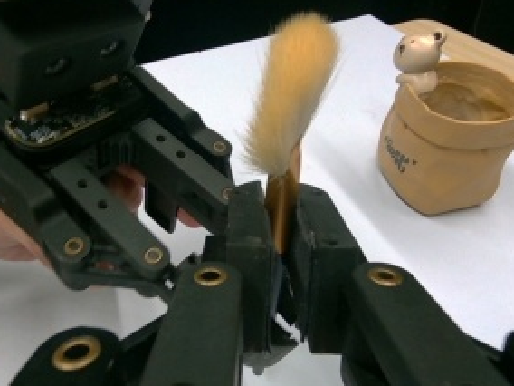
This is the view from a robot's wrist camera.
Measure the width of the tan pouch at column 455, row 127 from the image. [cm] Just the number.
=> 7.2
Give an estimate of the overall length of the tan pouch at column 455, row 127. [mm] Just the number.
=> 102
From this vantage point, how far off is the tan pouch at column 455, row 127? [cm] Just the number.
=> 21.6
